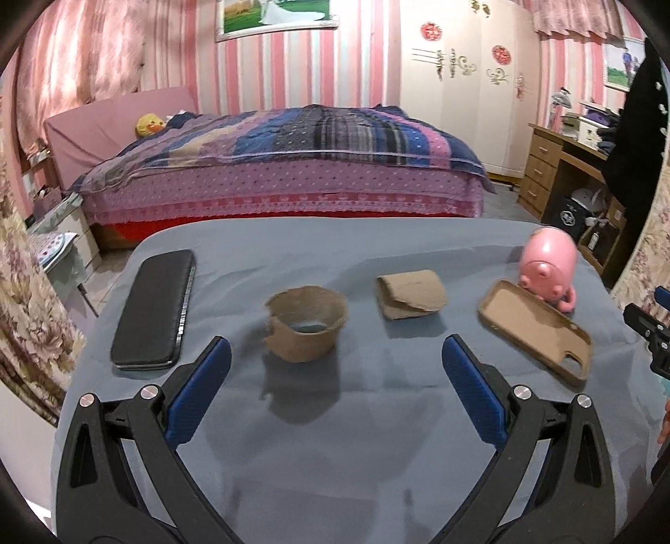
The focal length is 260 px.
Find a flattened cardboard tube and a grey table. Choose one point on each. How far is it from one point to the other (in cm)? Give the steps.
Flattened cardboard tube: at (411, 294), depth ~ 21.5 cm
Grey table: at (335, 452), depth ~ 13.6 cm
Gap in the image plane ~ 11.7 cm
Depth gap = 21.5 - 13.6 = 7.9 cm
Total distance = sqrt(gap in the image plane**2 + depth gap**2) = sqrt(11.7**2 + 7.9**2) = 14.1 cm
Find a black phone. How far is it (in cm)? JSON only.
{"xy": [155, 314], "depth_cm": 20.2}
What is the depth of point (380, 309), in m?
0.234
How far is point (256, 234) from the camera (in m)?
0.321
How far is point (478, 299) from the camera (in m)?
0.241
